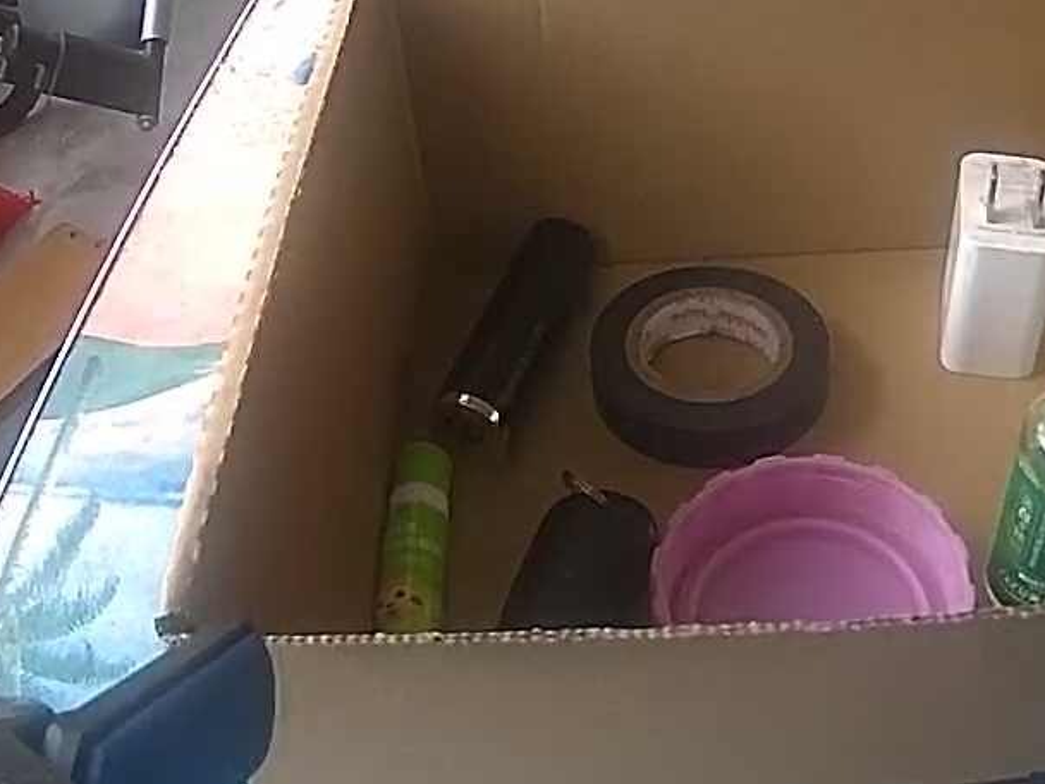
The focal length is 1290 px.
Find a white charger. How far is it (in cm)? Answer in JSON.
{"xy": [1002, 262], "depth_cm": 33.6}
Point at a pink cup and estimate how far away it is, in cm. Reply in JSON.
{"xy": [812, 545], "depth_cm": 30.9}
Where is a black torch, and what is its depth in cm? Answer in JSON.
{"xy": [519, 305], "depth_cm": 35.6}
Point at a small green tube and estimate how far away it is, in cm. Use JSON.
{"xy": [416, 537], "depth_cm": 30.6}
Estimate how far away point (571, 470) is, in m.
0.338
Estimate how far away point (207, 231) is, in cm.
42.2
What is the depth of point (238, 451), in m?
0.203
